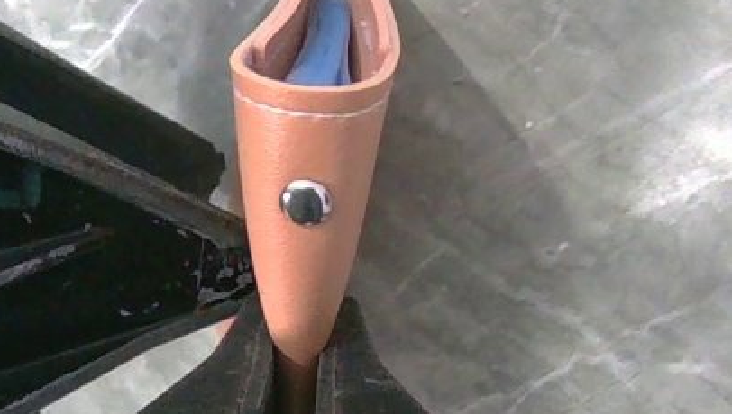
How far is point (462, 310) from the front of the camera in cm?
16.0

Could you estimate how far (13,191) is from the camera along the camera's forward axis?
0.397ft

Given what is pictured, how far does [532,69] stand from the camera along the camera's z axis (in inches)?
5.63

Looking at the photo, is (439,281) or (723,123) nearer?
(723,123)

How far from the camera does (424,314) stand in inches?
6.53

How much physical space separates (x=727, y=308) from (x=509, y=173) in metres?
0.044

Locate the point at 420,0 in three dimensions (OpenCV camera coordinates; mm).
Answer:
(11, -41, 157)

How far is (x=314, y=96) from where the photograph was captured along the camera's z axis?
9.6 cm

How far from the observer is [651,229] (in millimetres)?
133

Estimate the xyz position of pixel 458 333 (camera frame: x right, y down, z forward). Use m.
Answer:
(0.019, 0.026, 0.161)

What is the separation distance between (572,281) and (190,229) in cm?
6.9

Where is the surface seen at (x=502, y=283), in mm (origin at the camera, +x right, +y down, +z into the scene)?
(26, 15, 153)

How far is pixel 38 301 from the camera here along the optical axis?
5.06 inches

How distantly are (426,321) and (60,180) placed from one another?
8.0 cm

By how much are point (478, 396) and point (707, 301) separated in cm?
5.1

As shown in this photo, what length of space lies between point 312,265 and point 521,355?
0.063 metres

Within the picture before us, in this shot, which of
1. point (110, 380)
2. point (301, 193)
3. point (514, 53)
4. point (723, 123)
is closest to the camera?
point (301, 193)

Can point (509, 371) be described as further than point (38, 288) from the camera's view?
Yes

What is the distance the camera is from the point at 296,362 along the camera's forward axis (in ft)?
0.362

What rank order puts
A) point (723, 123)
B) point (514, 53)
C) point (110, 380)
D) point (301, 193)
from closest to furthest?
point (301, 193) → point (723, 123) → point (514, 53) → point (110, 380)

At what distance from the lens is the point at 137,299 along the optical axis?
0.137 meters

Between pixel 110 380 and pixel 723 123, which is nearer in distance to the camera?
pixel 723 123

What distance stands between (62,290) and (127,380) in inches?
5.03
